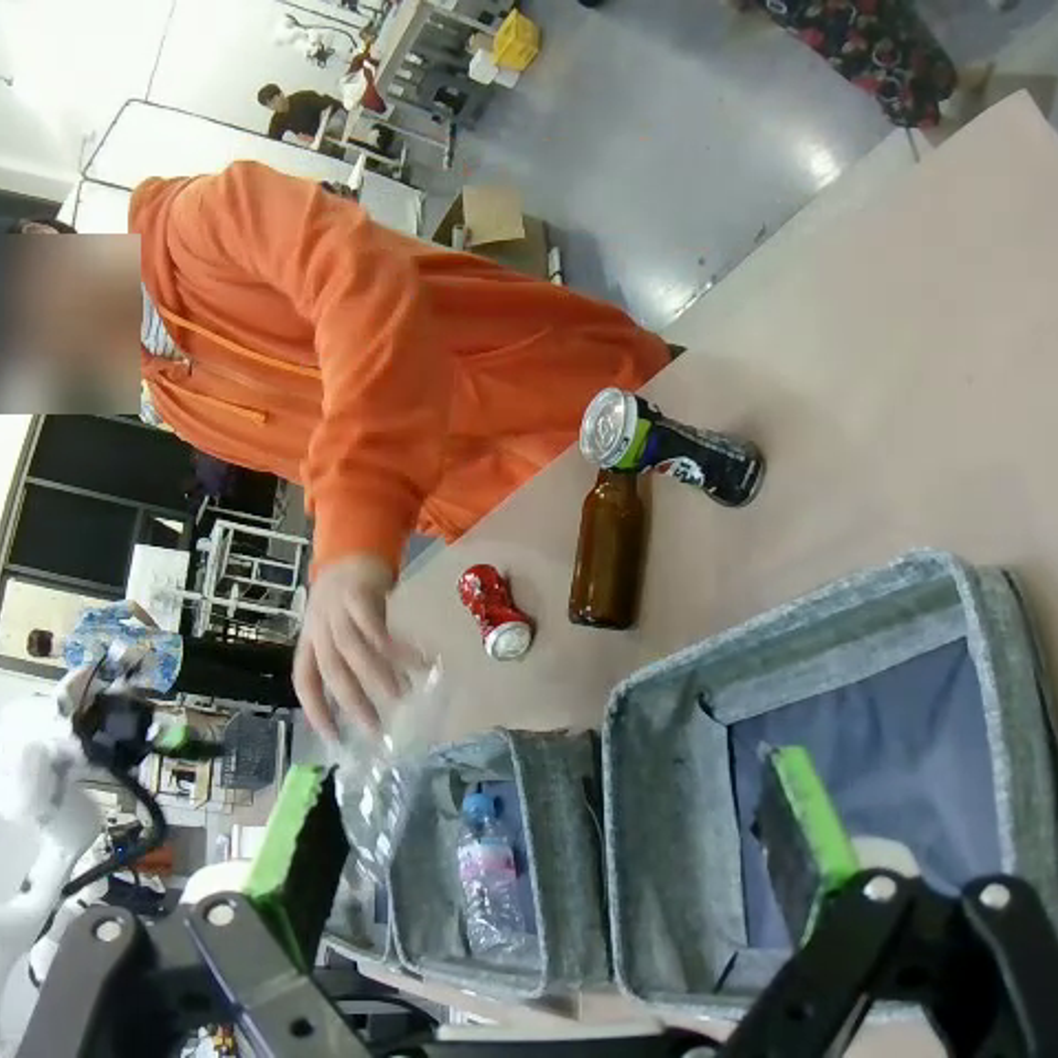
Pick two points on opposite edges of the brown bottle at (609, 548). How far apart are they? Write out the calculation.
Real size: about 5.5 cm
Endpoints: (578, 545), (642, 553)
Size in the image = sqrt((642 - 578)^2 + (553 - 545)^2) = 64 px
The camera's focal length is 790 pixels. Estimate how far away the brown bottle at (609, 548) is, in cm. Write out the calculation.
Distance from the camera = focal length * real size / size in the image = 790 * 5.5 / 64 = 67.9 cm
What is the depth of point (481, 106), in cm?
464.8
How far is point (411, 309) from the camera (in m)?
0.674
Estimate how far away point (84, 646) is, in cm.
409.7
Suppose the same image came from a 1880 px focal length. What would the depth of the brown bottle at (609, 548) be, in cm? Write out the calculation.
Distance from the camera = focal length * real size / size in the image = 1880 * 5.5 / 64 = 161.6 cm
